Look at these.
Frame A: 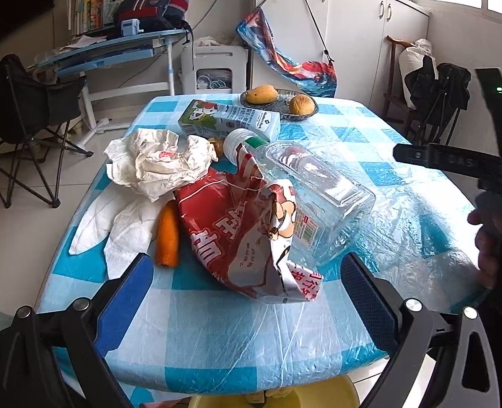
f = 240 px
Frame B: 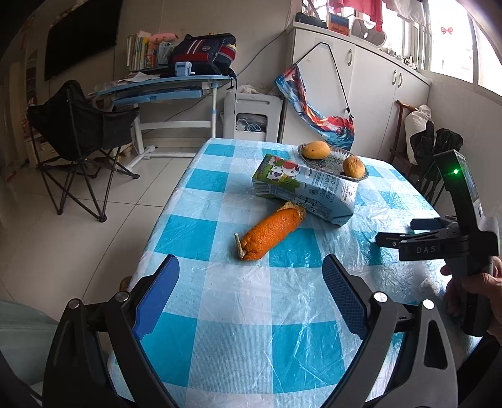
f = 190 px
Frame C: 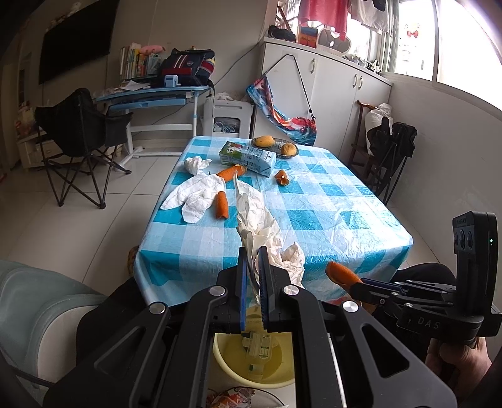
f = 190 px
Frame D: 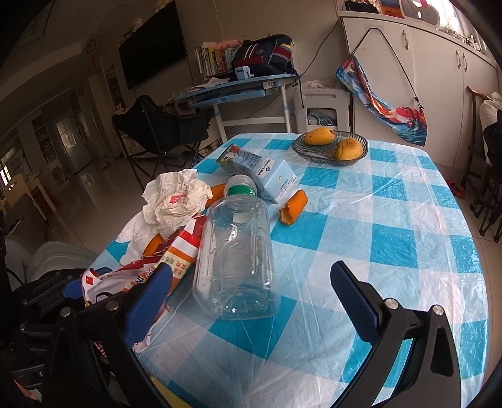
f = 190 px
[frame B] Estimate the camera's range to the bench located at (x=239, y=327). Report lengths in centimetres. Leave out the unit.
11.9

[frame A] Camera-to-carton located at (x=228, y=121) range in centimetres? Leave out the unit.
25.9

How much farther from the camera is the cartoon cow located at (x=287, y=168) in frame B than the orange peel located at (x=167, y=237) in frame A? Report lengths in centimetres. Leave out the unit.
4.8

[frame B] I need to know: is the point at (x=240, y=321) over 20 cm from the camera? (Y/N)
N.

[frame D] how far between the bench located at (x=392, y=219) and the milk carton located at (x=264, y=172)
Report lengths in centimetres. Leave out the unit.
16.4

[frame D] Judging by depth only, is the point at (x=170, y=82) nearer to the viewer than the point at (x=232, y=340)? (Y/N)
N.

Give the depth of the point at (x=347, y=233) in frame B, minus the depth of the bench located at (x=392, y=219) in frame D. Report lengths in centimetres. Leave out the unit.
3.1

